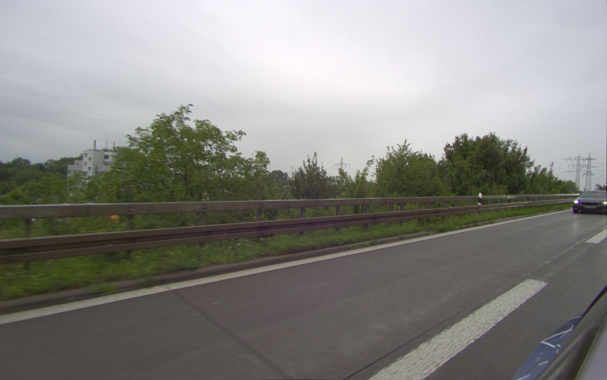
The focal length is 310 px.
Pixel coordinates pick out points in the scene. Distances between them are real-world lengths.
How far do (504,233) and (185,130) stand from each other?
36.9 ft

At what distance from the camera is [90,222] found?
7.66m

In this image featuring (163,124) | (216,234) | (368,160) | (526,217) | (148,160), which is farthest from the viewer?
(526,217)

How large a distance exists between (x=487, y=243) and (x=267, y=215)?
676 centimetres

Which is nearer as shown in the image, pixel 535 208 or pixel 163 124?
pixel 163 124

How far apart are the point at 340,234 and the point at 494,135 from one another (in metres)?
31.5

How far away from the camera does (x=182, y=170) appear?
33.1 feet

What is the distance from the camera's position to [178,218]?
28.5ft

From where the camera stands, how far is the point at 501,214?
1561cm

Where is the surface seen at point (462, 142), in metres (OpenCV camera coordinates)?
(17.59, -4.62, 33.95)

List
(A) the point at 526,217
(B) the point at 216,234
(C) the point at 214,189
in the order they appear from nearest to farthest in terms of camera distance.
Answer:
(B) the point at 216,234 < (C) the point at 214,189 < (A) the point at 526,217

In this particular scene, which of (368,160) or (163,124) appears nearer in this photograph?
(163,124)

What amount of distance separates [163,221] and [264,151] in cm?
643

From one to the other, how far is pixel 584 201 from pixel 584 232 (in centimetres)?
1338

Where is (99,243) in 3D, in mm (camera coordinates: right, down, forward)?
(-3080, 848, 4832)

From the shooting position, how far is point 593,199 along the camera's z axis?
20449mm

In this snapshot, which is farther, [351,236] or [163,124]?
[163,124]

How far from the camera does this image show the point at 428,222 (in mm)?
12004

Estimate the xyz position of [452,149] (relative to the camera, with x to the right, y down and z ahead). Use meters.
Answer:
(16.94, -3.88, 34.75)

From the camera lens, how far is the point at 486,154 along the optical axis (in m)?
28.1

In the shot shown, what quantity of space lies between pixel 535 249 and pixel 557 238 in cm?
250

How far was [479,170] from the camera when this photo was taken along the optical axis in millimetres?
27562

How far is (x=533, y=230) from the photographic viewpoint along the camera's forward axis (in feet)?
37.5
